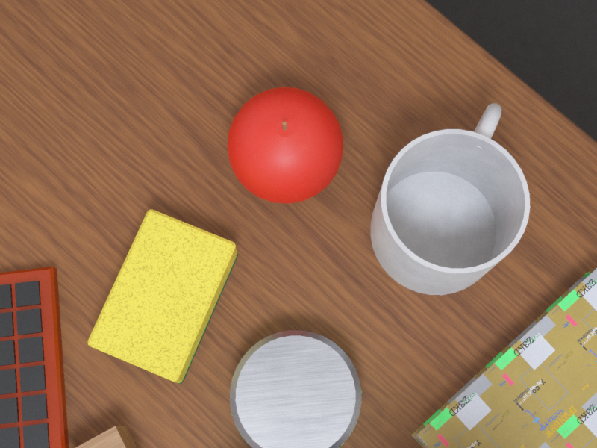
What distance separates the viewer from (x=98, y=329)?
1.995 feet

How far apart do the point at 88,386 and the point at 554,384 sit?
30.9cm

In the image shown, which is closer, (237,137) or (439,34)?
(237,137)

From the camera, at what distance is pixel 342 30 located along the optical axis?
69.0 cm

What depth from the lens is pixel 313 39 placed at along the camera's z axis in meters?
0.688

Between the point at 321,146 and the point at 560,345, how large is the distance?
20.2cm

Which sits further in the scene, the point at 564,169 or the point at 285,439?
the point at 564,169

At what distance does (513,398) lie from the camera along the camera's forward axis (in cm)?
59.8

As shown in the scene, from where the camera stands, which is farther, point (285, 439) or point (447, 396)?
point (447, 396)

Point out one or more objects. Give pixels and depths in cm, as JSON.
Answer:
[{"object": "can", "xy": [295, 393], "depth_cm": 59.7}, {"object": "sponge", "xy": [164, 296], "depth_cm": 61.3}]

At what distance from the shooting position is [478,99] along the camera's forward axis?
0.678m

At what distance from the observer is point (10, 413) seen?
612 millimetres

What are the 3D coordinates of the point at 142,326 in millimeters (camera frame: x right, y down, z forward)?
(-102, 67, 608)

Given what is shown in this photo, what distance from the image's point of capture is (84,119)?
0.674m

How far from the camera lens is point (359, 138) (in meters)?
0.671

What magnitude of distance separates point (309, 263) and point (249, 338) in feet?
0.217

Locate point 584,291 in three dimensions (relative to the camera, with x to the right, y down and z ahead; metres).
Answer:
(0.188, 0.044, 0.614)

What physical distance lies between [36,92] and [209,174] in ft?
0.463
